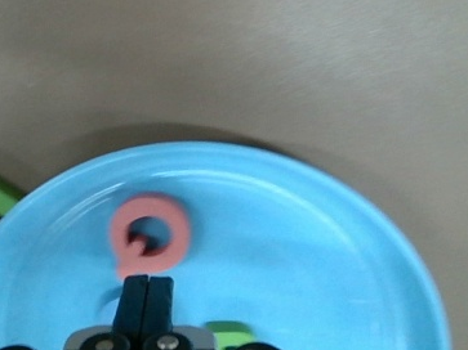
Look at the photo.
- Does this frame include the red round D-like letter? (yes/no)
- Yes.
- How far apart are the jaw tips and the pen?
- Not visible.
